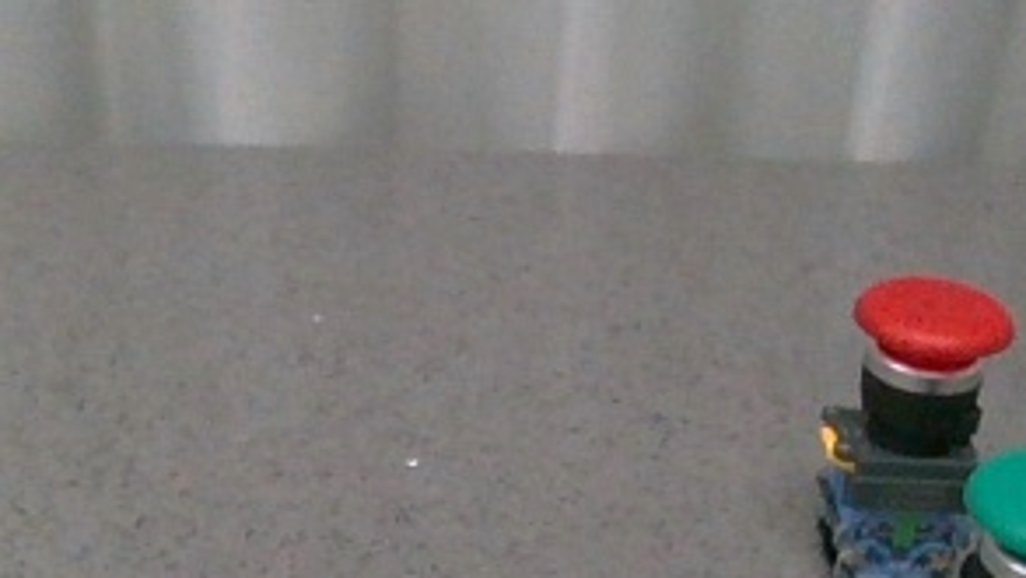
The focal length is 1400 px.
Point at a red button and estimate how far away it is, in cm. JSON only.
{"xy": [940, 324], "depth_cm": 33.5}
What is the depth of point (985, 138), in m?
0.674
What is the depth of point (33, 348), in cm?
47.4
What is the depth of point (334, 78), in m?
0.664
